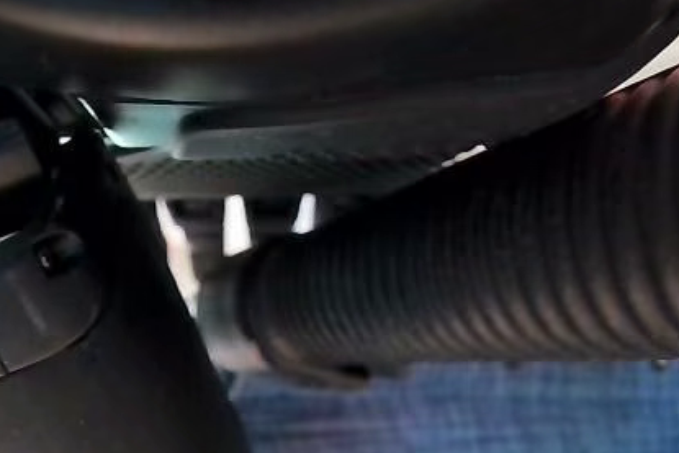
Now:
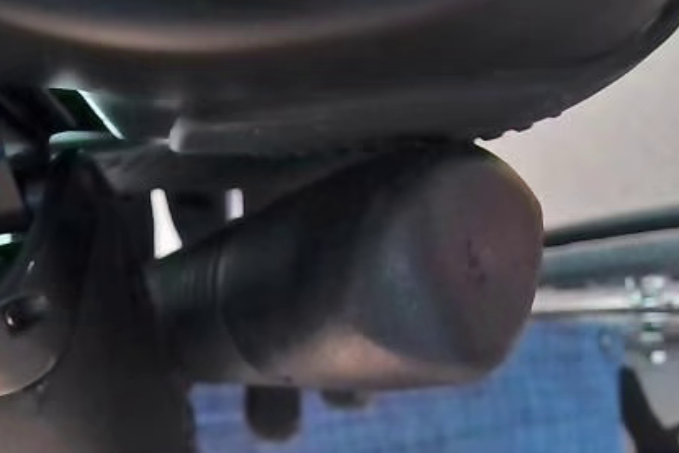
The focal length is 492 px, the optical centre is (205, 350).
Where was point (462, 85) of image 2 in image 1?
on the gripper
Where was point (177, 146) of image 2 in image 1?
on the gripper
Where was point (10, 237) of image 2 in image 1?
moved
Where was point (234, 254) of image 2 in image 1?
moved
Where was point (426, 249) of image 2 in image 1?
moved
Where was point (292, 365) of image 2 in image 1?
moved
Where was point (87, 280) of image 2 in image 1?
on the gripper
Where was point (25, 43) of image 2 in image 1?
on the gripper
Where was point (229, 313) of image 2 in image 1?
moved
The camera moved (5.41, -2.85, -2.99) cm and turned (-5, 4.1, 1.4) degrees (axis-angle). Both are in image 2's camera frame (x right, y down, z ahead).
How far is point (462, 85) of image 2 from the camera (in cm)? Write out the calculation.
Match in image 1: it moves with the camera, so can't triangulate
Estimated depth ≈ 4.8 cm
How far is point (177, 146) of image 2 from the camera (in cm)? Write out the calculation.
Match in image 1: it moves with the camera, so can't triangulate
Estimated depth ≈ 5.9 cm
